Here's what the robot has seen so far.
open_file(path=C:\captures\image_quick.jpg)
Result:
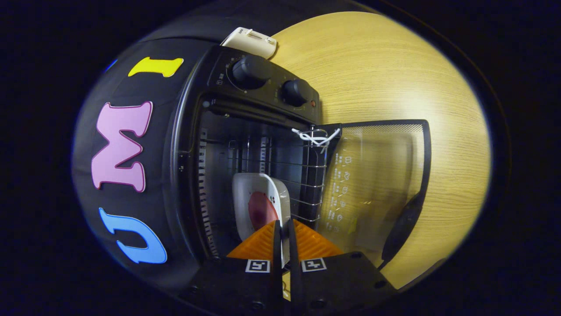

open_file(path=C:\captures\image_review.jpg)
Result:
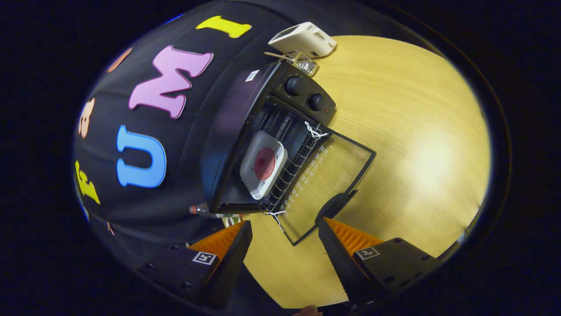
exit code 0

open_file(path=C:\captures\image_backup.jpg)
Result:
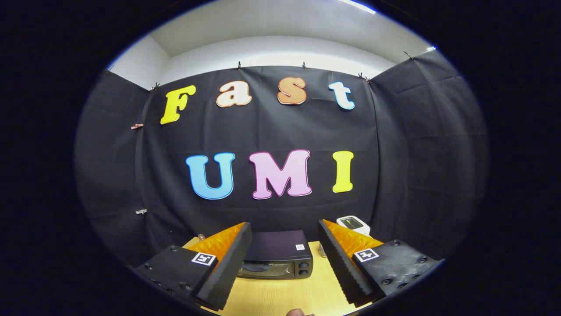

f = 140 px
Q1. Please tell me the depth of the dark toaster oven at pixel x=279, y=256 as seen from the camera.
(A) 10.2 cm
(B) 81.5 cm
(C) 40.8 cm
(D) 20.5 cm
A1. C

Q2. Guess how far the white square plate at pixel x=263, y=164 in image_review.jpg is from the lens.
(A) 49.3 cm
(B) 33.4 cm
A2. B

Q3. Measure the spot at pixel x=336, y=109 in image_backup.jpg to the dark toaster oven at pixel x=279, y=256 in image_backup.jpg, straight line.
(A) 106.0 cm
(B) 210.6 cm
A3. A

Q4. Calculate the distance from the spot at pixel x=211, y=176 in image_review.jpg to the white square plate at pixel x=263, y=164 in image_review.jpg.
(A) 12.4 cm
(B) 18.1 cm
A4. A

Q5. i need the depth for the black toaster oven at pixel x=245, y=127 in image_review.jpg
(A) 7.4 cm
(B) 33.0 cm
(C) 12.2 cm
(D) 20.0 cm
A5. D

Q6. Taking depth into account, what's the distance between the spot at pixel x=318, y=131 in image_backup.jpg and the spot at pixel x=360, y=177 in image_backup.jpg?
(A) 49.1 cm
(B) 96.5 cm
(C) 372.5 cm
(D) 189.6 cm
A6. A

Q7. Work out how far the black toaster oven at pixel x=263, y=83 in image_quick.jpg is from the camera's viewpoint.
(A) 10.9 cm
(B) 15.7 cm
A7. A

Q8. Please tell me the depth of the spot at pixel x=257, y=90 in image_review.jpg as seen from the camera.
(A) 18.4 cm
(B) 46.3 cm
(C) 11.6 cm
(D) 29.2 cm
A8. A

